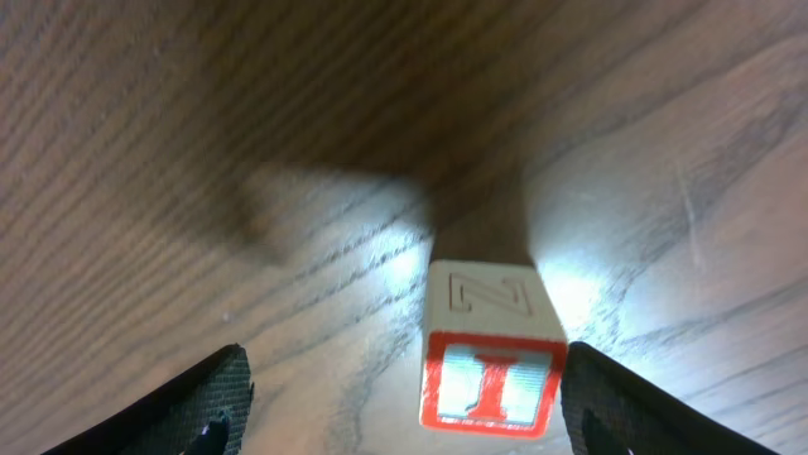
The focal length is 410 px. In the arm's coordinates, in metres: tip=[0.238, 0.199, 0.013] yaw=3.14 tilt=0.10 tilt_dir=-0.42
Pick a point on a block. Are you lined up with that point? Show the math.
Block: at (495, 339)
Going straight down, the gripper lands at: (408, 308)
Error right in the picture ≈ 0.020 m
Error up in the picture ≈ 0.015 m (as if seen from straight overhead; perspective puts the point's pixel below the landing spot)
Picture right, in the arm's axes = (cos(yaw), sin(yaw)) = (cos(3.14), sin(3.14)) = (-1.000, 0.002)
Picture up, in the arm's axes = (-sin(yaw), cos(yaw)) = (-0.002, -1.000)
Move = error right × picture right + error up × picture up = 0.020 × (-1.000, 0.002) + 0.015 × (-0.002, -1.000) = (-0.020, -0.015) m
Target = tip + move = (0.238, 0.199) + (-0.020, -0.015) = (0.218, 0.184) m
Distance to move = √((-0.020)² + (-0.015)²) = 0.025 m
Lined up (within 0.02 m)? 0.025 ≥ 0.02, so no
